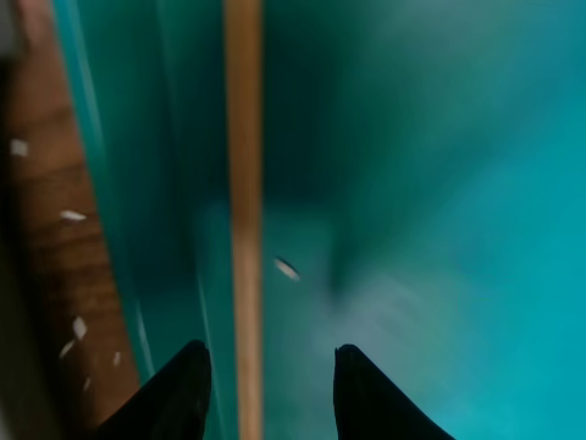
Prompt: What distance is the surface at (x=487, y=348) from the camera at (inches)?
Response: 4.4 inches, roughly.

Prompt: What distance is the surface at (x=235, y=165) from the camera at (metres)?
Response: It's about 0.093 metres away.

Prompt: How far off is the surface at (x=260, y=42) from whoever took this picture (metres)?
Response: The depth is 0.084 metres.

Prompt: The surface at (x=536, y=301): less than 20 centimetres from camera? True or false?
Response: true

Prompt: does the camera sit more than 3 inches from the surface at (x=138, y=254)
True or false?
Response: true

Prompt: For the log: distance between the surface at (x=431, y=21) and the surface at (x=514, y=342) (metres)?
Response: roughly 0.085 metres

